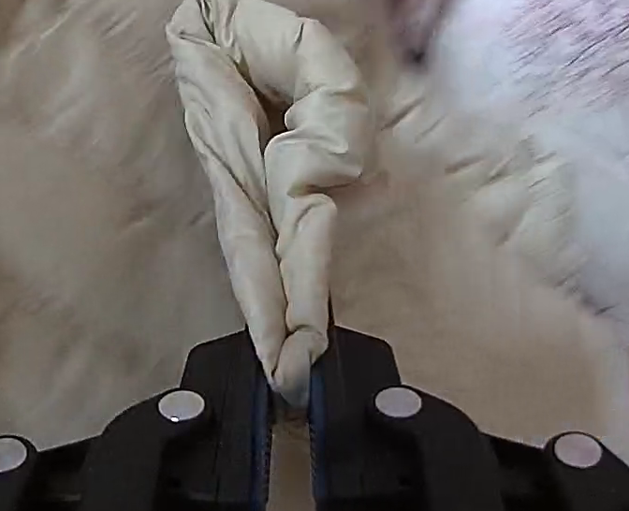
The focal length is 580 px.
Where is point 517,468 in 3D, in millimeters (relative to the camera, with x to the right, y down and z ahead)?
(30, 33, 78)

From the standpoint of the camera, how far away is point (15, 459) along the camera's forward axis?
2.70 inches

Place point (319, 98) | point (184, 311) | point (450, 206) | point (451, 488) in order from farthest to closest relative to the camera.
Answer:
point (450, 206)
point (184, 311)
point (319, 98)
point (451, 488)

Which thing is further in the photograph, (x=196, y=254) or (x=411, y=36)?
(x=411, y=36)

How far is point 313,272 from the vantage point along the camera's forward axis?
112 mm

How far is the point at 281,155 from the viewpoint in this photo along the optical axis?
0.421 feet

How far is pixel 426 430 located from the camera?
0.259 ft

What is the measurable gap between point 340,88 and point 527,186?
0.24 meters

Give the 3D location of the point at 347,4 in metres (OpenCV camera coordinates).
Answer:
(0.015, -0.105, 0.224)

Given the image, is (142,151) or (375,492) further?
(142,151)

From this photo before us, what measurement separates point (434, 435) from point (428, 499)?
1.3 centimetres

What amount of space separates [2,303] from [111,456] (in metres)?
0.07

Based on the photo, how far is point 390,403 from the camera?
8.5 cm

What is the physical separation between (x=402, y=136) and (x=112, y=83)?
6.47 inches

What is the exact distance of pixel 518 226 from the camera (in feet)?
1.12

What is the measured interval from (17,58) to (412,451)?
131mm

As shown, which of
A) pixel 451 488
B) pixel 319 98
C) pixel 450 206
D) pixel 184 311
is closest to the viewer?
pixel 451 488

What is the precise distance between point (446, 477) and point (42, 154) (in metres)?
0.12

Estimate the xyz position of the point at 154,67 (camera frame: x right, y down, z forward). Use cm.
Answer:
(-5.0, -5.7, 16.7)

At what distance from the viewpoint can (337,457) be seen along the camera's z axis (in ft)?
0.27

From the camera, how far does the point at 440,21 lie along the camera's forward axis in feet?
1.14

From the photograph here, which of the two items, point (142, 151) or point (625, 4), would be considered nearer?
point (142, 151)

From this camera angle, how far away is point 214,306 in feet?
0.54
